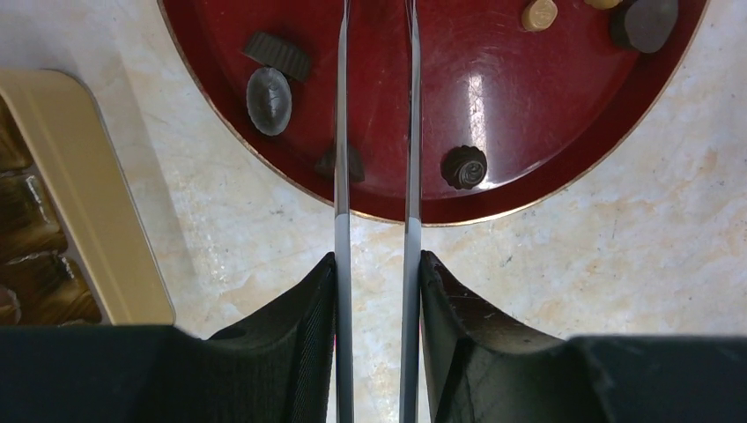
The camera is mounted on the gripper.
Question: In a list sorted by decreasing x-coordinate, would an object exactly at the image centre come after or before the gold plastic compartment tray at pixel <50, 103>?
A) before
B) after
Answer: A) before

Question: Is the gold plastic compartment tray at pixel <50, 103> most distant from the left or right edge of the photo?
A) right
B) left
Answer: A) right

